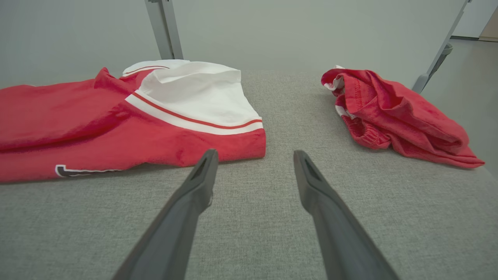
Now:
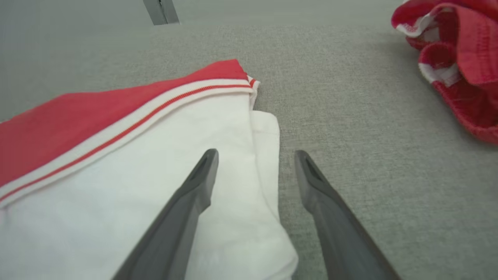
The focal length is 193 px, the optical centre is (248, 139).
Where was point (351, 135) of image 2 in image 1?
[288, 140]
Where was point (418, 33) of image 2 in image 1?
[334, 88]
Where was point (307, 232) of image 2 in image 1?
[255, 182]
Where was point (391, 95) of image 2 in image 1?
[317, 122]
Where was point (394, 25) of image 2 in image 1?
[323, 84]
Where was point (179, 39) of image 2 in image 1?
hidden
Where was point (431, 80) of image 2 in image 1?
[340, 114]
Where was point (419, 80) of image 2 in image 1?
[336, 115]
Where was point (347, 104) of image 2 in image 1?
[289, 125]
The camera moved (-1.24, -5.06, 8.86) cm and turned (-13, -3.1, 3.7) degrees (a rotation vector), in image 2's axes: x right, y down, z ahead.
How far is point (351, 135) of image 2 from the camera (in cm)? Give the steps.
In image 1: (288, 140)
Lens distortion: small
Corrected for the turn = (288, 140) rotated by (13, 3.1, -3.7) degrees = (299, 92)
Shift in x = 299 - 351 = -52 px
Pixels from centre = 299 - 248 = 51 px
Depth = (focal length · move right - pixels from centre · move ahead) / shift = (193 · (-1.24) - 51 · 8.86) / (-52) = (-239.32 - 451.86) / (-52) = -691.18 / (-52) = 13.3 cm
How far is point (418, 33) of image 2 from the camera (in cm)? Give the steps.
In image 1: (334, 88)
Lens distortion: too large to triangulate
Depth ≈ 15.3 cm
